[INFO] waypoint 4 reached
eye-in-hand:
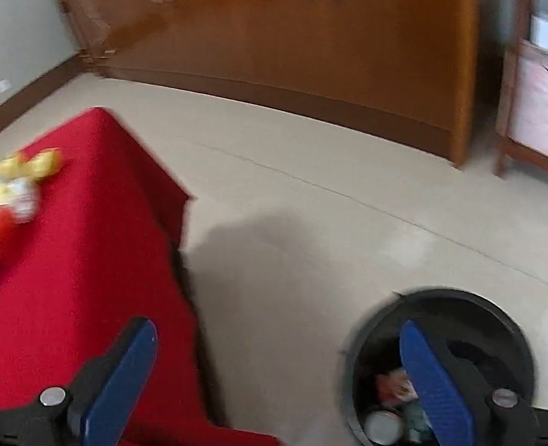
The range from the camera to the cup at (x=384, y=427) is 448 millimetres.
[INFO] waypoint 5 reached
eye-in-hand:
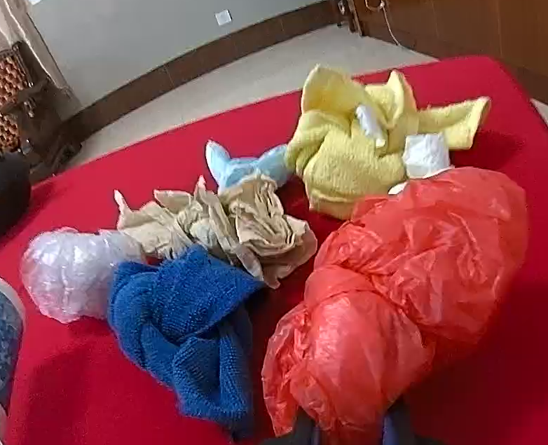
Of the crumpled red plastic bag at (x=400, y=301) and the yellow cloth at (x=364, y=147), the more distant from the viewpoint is the yellow cloth.
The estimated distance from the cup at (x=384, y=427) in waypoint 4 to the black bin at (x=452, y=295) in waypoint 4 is 212 millimetres.
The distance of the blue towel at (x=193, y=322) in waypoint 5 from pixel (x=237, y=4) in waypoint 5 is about 2630 millimetres.
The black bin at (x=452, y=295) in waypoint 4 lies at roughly 418 millimetres from the camera.
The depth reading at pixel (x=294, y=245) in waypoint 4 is 838 millimetres.
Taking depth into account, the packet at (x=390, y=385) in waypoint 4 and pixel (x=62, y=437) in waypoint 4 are 509 millimetres apart.
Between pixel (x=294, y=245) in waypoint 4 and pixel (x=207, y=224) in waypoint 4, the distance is 249 millimetres.
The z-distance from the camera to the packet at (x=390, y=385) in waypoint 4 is 480 millimetres.
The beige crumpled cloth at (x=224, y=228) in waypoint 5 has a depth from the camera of 197 millimetres.
